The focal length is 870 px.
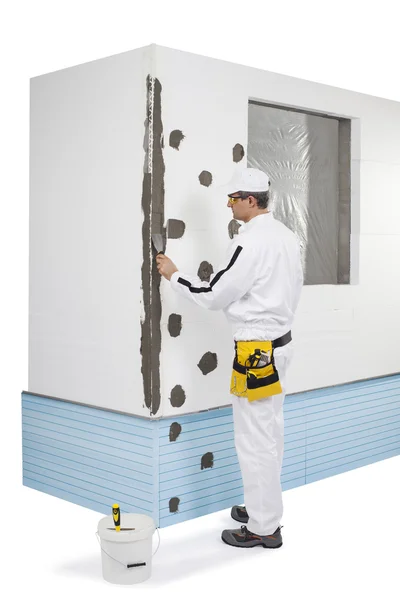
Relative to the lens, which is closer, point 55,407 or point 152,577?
point 152,577

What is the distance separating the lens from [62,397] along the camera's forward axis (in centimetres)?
460

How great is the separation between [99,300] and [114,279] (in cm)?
16

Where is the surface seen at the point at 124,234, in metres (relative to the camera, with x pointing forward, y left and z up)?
(4.21, 0.36, 0.32)

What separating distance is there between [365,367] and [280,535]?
1.59 meters

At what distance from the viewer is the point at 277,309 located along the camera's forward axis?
13.2 feet

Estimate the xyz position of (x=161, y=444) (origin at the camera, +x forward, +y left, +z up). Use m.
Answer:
(4.16, 0.18, -0.69)

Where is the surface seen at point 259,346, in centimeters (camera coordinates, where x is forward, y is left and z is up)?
(400, -27, -21)

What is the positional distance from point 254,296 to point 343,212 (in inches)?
59.8

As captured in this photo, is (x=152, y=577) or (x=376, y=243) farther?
(x=376, y=243)

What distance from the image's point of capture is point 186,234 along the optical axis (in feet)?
13.8

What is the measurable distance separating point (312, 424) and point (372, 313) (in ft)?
2.80

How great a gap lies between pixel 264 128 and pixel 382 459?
2.24m

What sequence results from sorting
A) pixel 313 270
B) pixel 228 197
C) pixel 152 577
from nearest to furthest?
pixel 152 577 < pixel 228 197 < pixel 313 270

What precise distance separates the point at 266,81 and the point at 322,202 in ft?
2.96

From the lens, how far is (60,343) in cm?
461

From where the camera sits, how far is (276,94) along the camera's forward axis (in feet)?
15.3

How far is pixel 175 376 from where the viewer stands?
4203mm

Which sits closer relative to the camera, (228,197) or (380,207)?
(228,197)

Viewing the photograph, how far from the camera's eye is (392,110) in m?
5.45

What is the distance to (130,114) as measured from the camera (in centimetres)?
415

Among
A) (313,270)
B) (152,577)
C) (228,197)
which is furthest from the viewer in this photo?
(313,270)

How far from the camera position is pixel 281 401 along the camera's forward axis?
4113 mm
